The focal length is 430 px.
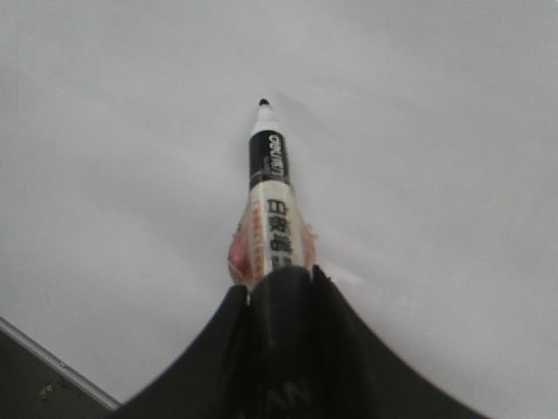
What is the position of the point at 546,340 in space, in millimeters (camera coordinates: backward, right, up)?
(-190, 118, -62)

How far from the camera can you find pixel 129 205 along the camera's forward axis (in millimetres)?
276

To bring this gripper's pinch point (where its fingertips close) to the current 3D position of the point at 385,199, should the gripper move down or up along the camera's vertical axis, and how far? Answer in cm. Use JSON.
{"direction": "up", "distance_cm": 3.2}

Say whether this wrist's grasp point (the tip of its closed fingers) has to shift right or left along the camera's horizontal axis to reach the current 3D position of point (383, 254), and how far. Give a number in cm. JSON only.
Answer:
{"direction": "right", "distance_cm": 4.9}

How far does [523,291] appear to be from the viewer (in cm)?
18.9

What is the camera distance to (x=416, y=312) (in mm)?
213

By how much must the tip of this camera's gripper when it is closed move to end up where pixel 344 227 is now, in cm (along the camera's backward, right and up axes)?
(-9.6, 3.1, 1.8)

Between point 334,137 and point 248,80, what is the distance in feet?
0.166

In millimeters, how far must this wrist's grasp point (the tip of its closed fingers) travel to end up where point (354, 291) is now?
116

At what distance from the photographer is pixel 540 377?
196 mm

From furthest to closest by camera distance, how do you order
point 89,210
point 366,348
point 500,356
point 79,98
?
point 89,210 → point 79,98 → point 500,356 → point 366,348

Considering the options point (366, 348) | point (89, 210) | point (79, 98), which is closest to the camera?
point (366, 348)

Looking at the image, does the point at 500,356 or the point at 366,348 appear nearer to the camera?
the point at 366,348

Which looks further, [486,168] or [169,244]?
[169,244]

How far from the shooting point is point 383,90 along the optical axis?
0.185 meters

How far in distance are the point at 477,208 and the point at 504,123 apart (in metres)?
0.037

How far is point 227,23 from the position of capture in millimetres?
203

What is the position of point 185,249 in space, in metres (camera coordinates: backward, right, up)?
(-0.269, -0.057, -0.031)

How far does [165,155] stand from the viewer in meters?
0.248

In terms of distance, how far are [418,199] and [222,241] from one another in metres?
0.116

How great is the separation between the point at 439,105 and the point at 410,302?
3.78 inches

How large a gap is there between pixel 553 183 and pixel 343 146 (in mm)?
85

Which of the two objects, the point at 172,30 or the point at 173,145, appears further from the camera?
the point at 173,145

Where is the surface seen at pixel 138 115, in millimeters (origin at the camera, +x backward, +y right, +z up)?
(-245, -78, 47)

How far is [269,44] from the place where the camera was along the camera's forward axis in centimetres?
19.4

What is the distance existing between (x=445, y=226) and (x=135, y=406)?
6.33 inches

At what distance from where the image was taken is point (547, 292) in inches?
7.27
